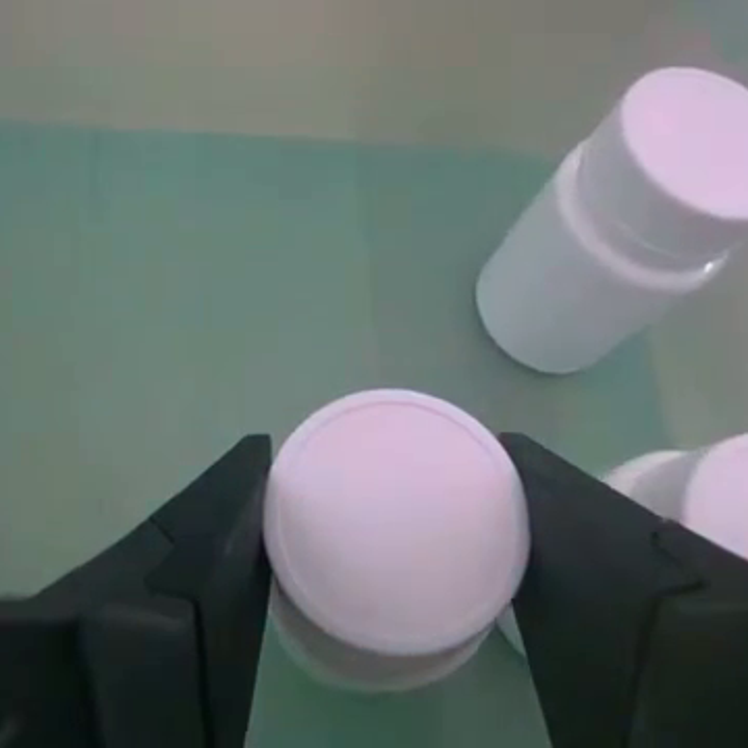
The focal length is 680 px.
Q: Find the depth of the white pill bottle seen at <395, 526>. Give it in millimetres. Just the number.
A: 87
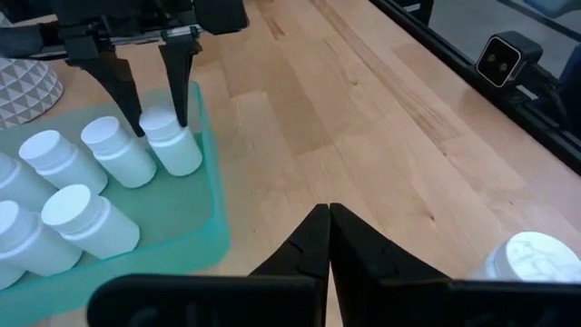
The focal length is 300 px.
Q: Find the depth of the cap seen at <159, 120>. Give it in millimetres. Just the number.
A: 266
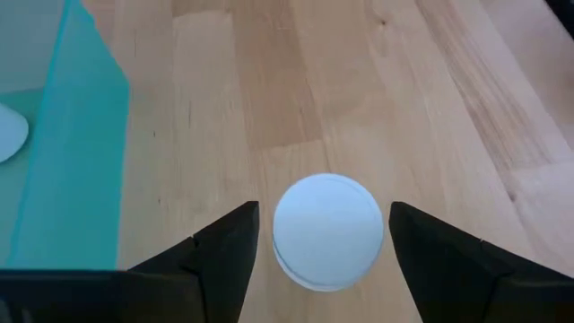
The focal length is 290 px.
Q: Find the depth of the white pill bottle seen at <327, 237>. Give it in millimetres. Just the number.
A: 93
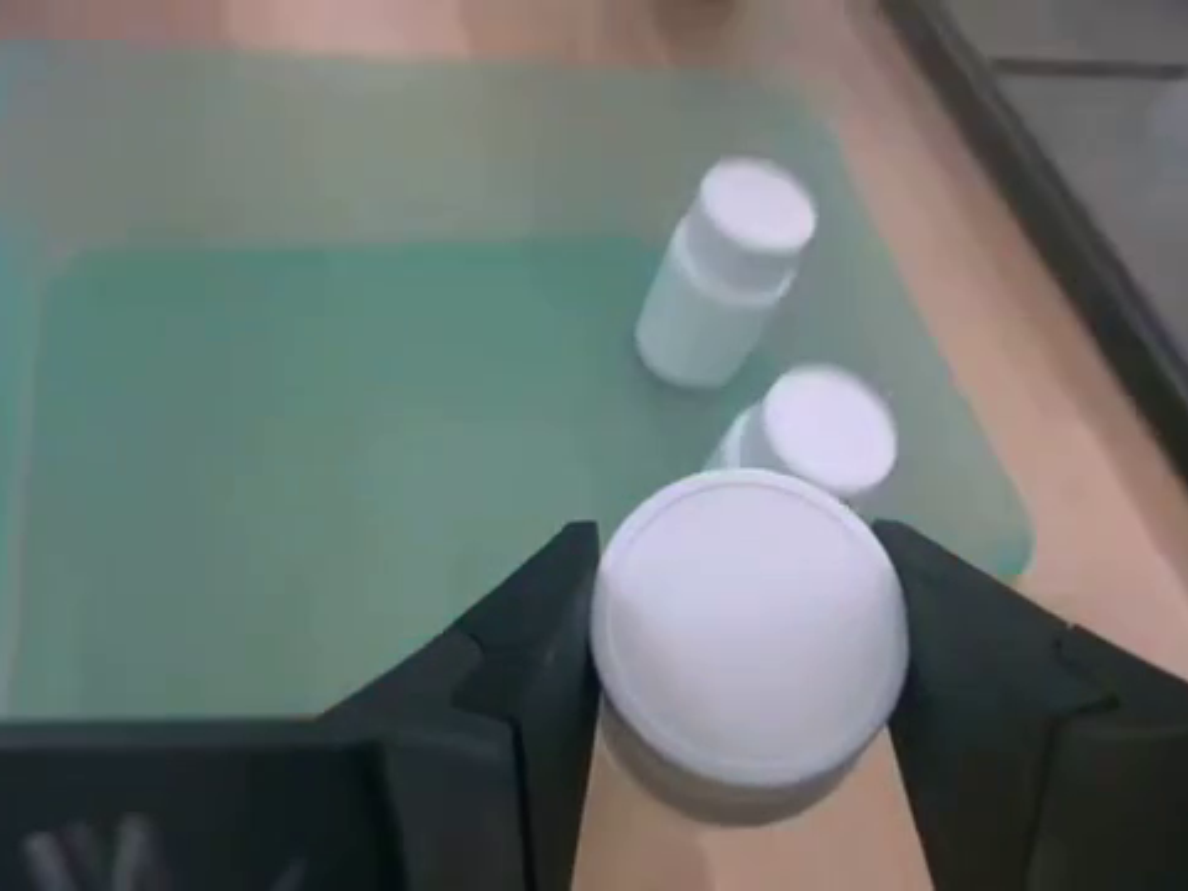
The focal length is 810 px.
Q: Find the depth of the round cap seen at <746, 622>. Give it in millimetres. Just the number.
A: 87
